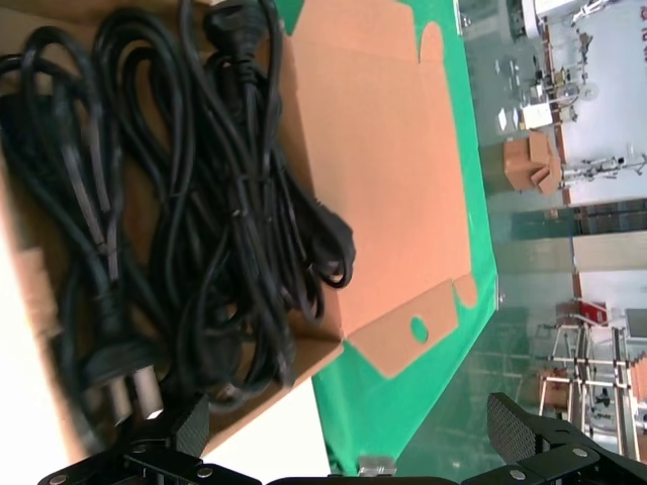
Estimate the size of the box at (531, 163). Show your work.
Real size ≈ 56.8 cm
Endpoints: (521, 139), (544, 194)
Size in pixels = √((544 − 521)² + (194 − 139)²) = 60 px
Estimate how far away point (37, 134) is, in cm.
17.1
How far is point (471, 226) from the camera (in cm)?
69.9
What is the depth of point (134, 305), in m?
0.195
